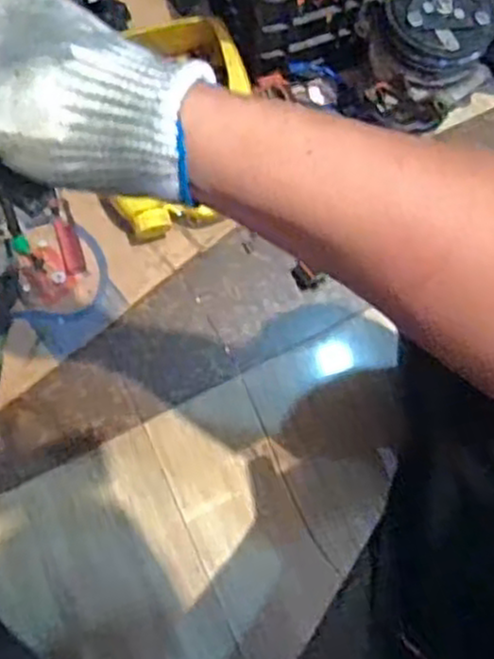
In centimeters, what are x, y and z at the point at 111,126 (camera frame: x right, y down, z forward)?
(-5.0, -7.5, 27.0)

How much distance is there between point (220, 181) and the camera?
285mm

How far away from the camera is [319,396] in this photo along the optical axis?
2.645ft

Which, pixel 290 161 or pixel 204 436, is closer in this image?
pixel 290 161

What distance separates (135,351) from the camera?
0.839 meters

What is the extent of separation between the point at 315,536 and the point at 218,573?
104mm

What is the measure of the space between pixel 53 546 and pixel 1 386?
168 millimetres

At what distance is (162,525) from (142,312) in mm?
219

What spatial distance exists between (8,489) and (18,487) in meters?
0.011

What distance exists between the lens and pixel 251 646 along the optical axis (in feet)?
2.611

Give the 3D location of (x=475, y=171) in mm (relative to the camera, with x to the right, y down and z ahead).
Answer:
(88, -61, 283)

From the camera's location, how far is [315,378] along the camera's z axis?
0.829m

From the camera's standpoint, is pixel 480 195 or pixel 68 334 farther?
pixel 68 334

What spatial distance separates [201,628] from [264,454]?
0.172 metres

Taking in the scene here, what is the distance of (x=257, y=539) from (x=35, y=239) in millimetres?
396

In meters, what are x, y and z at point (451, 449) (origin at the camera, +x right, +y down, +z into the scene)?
(0.116, 0.065, 0.444)

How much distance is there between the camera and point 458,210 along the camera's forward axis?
0.905 ft

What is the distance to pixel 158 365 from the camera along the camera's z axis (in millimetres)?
840

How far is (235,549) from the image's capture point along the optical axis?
0.818 meters

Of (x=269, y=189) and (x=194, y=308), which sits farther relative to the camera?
(x=194, y=308)

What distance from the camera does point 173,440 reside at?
83.2 centimetres
